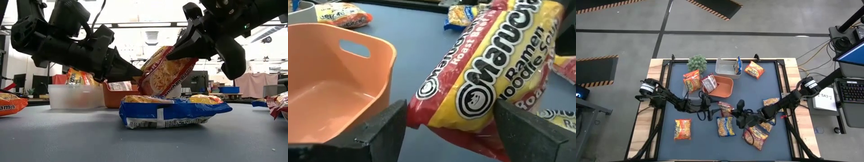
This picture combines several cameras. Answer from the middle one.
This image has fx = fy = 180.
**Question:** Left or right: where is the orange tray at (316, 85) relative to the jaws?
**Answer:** left

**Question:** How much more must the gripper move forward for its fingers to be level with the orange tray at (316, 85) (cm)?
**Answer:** 12

